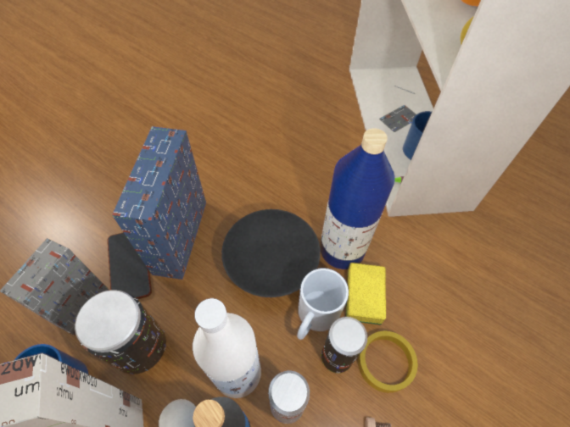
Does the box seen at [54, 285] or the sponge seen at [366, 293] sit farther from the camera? sponge
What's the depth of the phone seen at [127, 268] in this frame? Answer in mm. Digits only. 732
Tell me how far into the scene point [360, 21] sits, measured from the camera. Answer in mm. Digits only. 933
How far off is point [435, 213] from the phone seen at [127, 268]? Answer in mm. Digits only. 613
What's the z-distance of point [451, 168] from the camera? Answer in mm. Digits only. 686
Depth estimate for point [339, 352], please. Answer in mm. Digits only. 538
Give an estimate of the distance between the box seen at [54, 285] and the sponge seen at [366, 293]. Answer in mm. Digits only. 490
